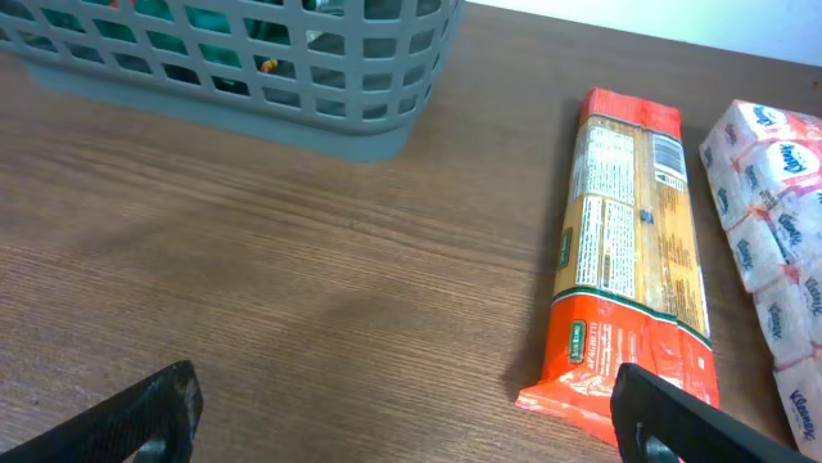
Query: Tell me whether the orange spaghetti packet at (629, 314) sits left of the fingers. True or false?
Result: false
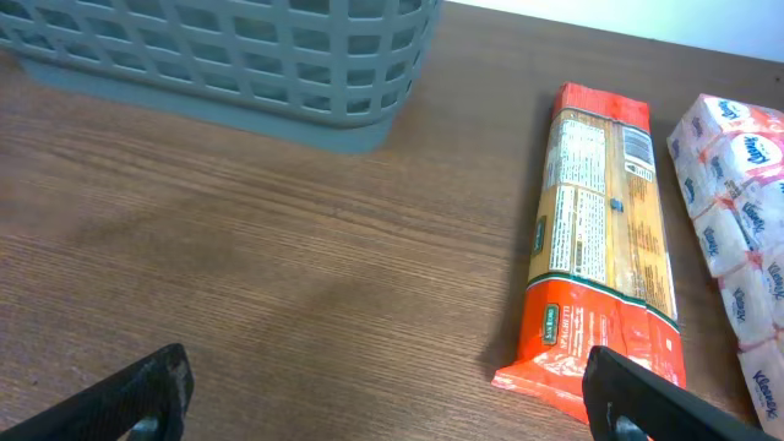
Query: Tell me whether the orange spaghetti packet at (600, 298) sits left of the fingers. True or false?
Result: false
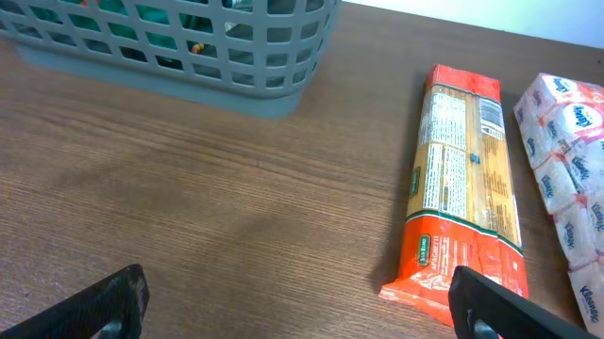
Query: Tell me whether the orange spaghetti packet at (462, 230) sits left of the fingers. True or false?
Result: false
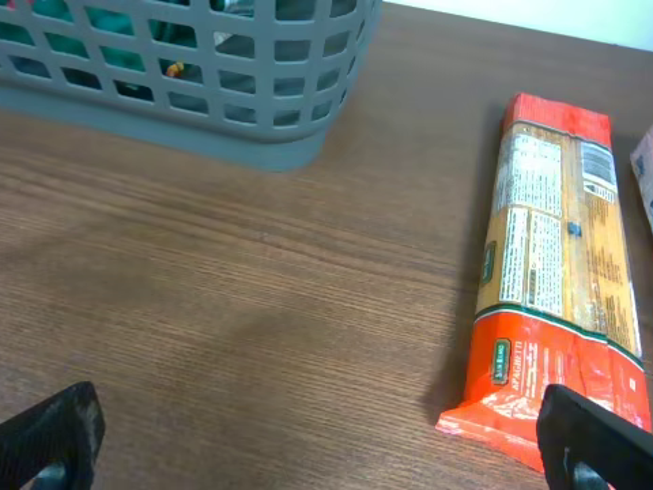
Query: Tell me whether the orange spaghetti packet at (557, 334) sits left of the fingers. True or false?
Result: false
